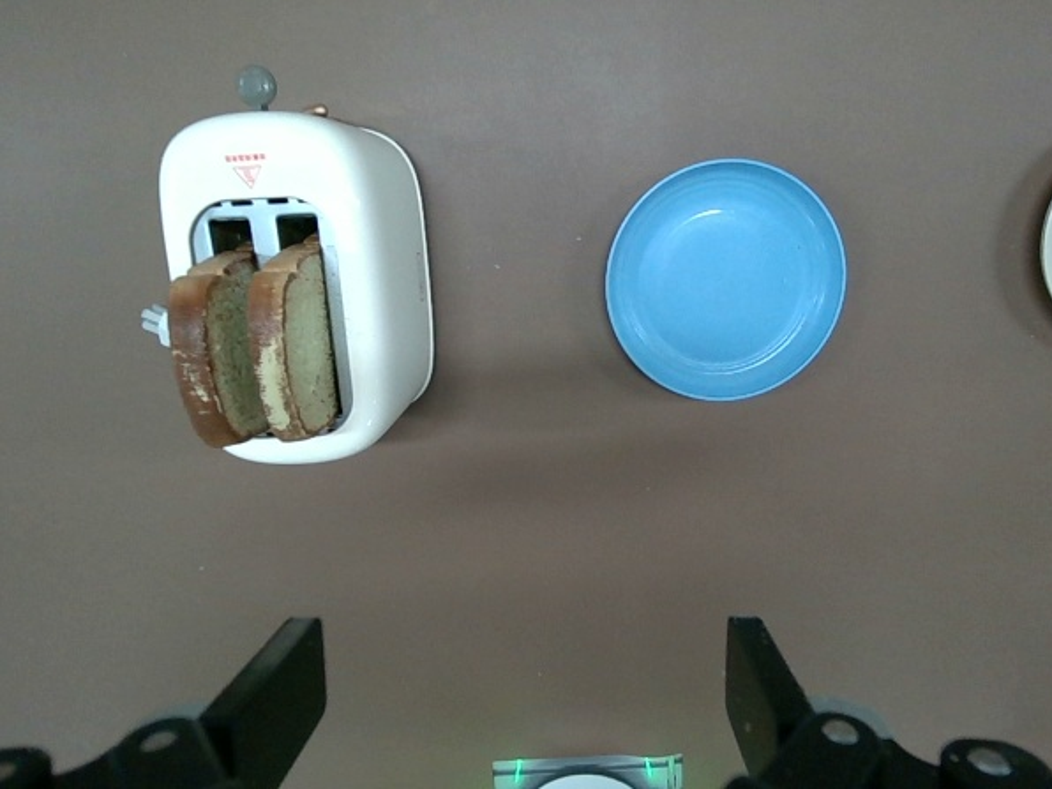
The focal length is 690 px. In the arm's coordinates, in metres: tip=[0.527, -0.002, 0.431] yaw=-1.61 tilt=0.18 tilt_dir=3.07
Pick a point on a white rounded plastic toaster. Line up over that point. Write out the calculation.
White rounded plastic toaster: pixel (362, 279)
Where the gripper would land: (560, 311)
Error right in the image ≈ -0.118 m
Error up in the image ≈ 0.051 m
Image right, in the arm's axes = (cos(yaw), sin(yaw)) = (cos(-1.61), sin(-1.61)) = (-0.039, -0.999)
Image up, in the arm's axes = (-sin(yaw), cos(yaw)) = (0.999, -0.039)
Move = error right × image right + error up × image up = -0.118 × (-0.039, -0.999) + 0.051 × (0.999, -0.039) = (0.056, 0.116) m
Target = tip + move = (0.527, -0.002) + (0.056, 0.116) = (0.583, 0.114) m
Length of the move = √(0.056² + 0.116²) = 0.129 m
Lined up already (within 0.02 m)? 0.129 ≥ 0.02, so no
